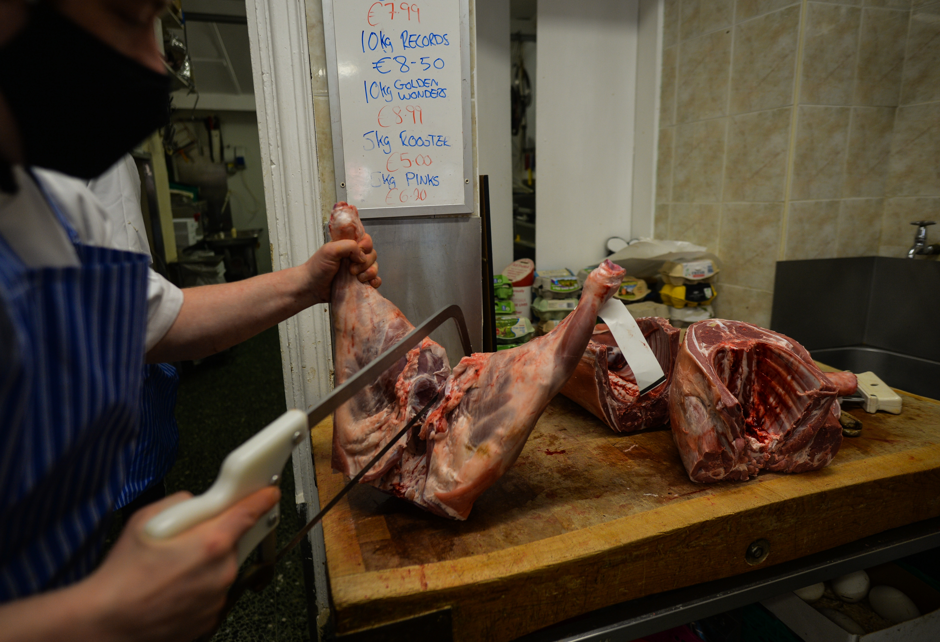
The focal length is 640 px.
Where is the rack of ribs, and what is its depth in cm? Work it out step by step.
Position in the image: (752, 403)
Edge pixels: (673, 377), (840, 433)
Size in the image = sqrt((840 - 673)^2 + (433 - 377)^2) = 176 px
Physical size: about 27.0 cm
Depth = focal length * physical size / size in the image = 640 * 27.0 / 176 = 98.2 cm
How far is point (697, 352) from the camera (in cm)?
99.1
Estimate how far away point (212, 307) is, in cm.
88.5
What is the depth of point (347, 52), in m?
1.275
